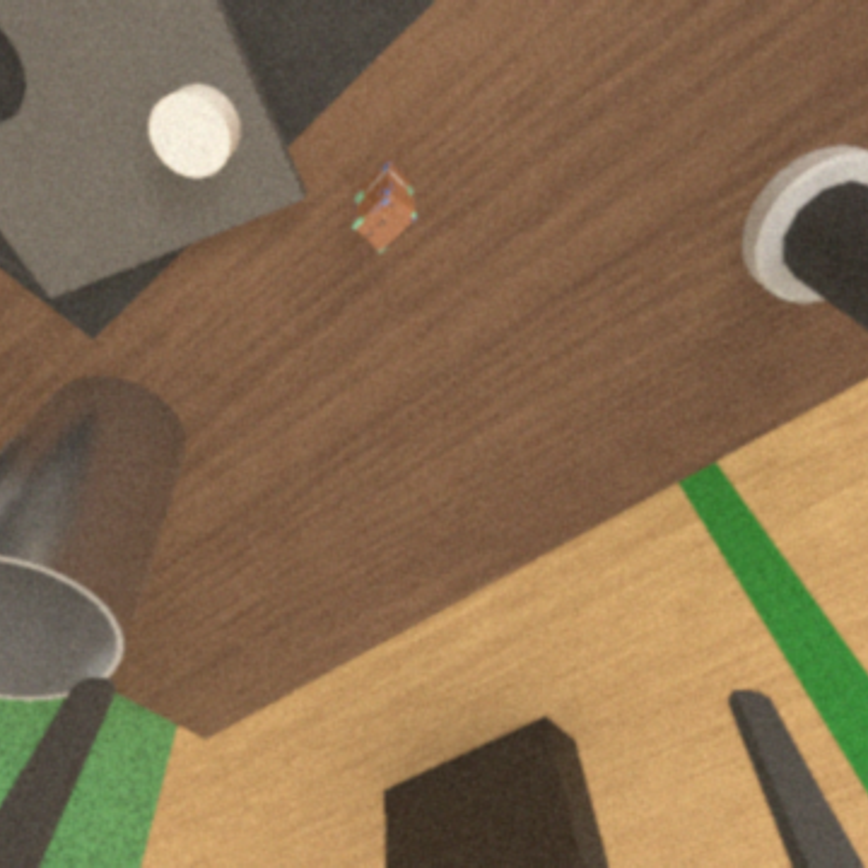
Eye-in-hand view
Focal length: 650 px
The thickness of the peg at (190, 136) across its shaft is 37 millimeters.
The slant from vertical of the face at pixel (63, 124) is 90 degrees.
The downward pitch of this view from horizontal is 55 degrees.
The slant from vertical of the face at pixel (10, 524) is 1 degree.
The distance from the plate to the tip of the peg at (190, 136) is 30 millimeters.
